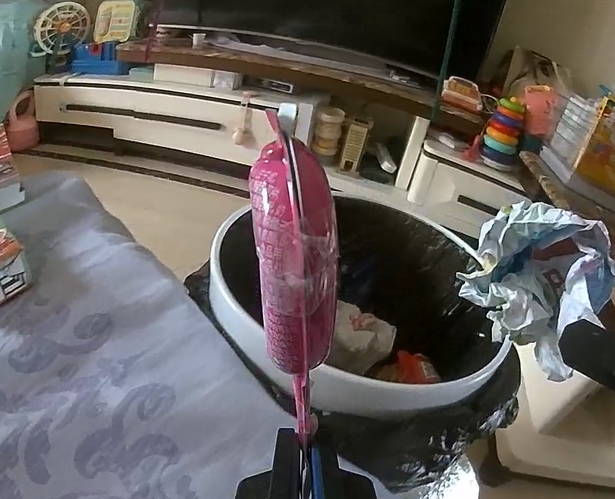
Find the real distance, not the image one, between the surface at 130,442 and the surface at 440,151. No need to be exact. Say it as you would aloud. Answer: one hundred twenty-five centimetres
camera to the surface at 130,442 distance pls
No need to be exact. Say it as you would aloud. Answer: eighteen centimetres
Please compute the straight-line distance between the surface at 77,165 and the surface at 121,497. No need to be exact. Say it as you would aloud. Answer: one hundred sixty-one centimetres
What's the distance from my viewpoint to the surface at 440,151? No need to be exact. Say it as you would aloud. Answer: one hundred twenty-five centimetres
Identify whichever of the surface at 121,497 and the surface at 118,31 lies farther from the camera. Answer: the surface at 118,31
